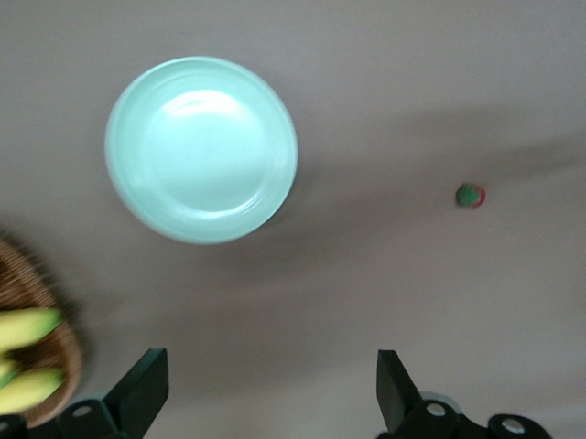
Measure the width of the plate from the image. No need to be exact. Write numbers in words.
twenty centimetres

